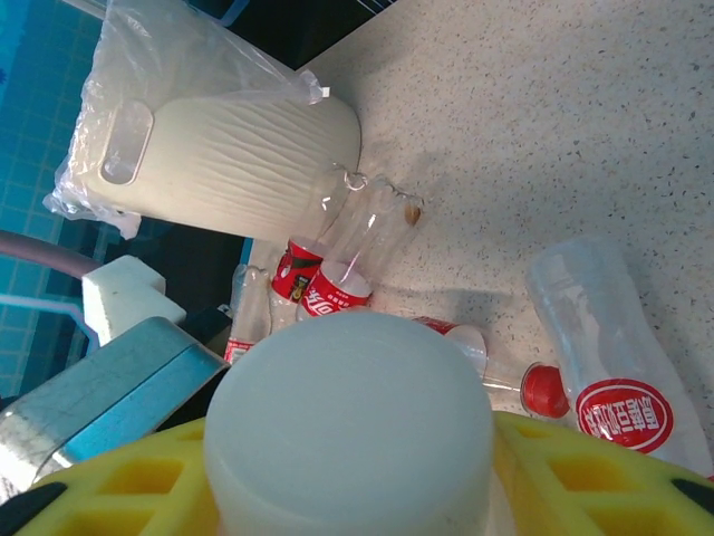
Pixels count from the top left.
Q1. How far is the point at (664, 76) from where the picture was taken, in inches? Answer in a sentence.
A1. I'd say 11.1 inches.

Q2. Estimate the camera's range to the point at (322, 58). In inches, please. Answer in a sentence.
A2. That's 28.8 inches.

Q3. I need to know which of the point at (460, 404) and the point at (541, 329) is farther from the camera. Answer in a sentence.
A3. The farther one is the point at (541, 329).

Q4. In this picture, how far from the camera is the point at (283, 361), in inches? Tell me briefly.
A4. Approximately 3.0 inches.

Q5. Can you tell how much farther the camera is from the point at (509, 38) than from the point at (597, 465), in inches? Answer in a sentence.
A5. Depth difference is 12.9 inches.

